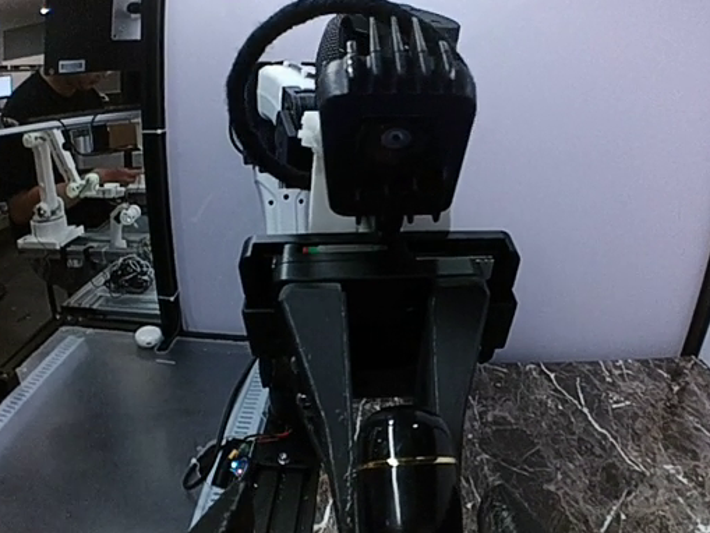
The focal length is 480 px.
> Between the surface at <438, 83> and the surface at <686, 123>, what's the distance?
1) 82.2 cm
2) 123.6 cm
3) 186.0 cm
1
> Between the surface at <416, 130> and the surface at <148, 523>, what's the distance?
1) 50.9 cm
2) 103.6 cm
1
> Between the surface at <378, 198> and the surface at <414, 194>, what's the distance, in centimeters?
1.0 cm
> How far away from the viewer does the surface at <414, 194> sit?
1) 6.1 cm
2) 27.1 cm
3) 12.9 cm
3
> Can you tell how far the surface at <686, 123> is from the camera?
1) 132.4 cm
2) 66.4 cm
2
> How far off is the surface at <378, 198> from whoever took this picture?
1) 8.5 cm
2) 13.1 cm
2
